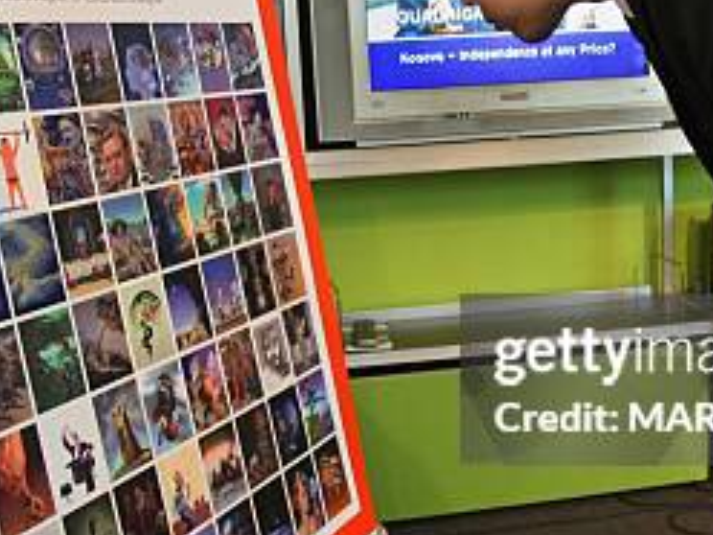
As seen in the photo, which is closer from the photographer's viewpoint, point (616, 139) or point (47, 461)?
point (47, 461)

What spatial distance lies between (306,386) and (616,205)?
145 centimetres

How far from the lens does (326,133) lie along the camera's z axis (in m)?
2.49

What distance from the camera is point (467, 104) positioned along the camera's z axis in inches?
99.7

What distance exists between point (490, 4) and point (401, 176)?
5.53 ft

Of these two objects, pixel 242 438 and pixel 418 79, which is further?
pixel 418 79

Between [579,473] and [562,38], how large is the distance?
1.12 metres

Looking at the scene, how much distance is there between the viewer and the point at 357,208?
113 inches

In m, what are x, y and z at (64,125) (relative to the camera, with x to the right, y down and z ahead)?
(-0.38, -0.19, 1.39)

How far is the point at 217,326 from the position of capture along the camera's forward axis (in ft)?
5.52

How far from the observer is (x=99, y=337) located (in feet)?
4.71

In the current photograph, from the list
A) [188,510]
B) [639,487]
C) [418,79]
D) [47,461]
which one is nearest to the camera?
[47,461]

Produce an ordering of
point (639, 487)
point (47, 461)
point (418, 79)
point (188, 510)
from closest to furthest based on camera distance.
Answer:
1. point (47, 461)
2. point (188, 510)
3. point (418, 79)
4. point (639, 487)

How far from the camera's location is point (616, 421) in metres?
3.01

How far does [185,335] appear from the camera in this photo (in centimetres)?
161

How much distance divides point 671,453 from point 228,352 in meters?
1.63

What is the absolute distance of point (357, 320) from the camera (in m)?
2.83

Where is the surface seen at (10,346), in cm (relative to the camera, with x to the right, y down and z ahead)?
(-41, 9, 129)

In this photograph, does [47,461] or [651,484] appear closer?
[47,461]

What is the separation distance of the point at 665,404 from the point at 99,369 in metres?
2.11

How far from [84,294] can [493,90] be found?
1394 millimetres

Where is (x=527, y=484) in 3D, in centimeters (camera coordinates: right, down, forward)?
(44, 55, 288)

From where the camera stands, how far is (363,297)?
2922 mm
